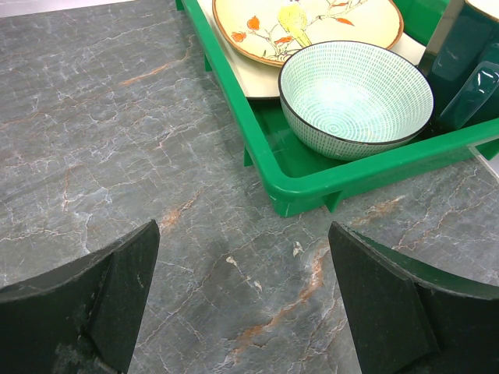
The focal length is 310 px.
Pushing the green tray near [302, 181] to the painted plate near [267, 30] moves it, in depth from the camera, farther
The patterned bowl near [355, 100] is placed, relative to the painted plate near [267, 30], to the right in this shot.
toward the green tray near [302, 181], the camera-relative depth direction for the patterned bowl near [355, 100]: closer
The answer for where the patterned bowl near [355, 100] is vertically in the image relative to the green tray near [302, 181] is up.
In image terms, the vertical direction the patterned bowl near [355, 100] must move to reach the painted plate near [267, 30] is up.
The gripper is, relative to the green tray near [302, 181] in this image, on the left.
